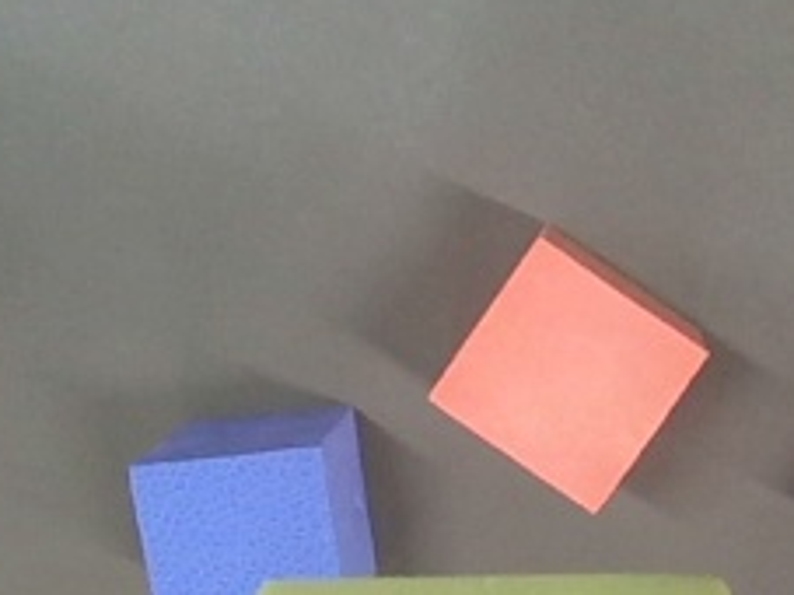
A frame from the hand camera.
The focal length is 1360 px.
Input: If a horizontal line swept down the image from its top edge, which would it touch first, the orange block at pixel (x=575, y=369) or the purple block at pixel (x=250, y=502)?
Options: the orange block | the purple block
Output: the orange block
Input: Which piece, left or right, would the orange block at pixel (x=575, y=369) land in if the picture were sliced top to bottom at a point between the purple block at pixel (x=250, y=502) and the orange block at pixel (x=575, y=369)?
Options: left | right
Output: right
Input: Suppose the robot wants the purple block at pixel (x=250, y=502) to leave its view as fast as possible. Should it rotate the camera left or right?
Options: left | right
Output: right
Input: In image coordinates where y increases downward, which object has the bigger y value: the purple block at pixel (x=250, y=502) or the orange block at pixel (x=575, y=369)?
Options: the purple block | the orange block
Output: the purple block
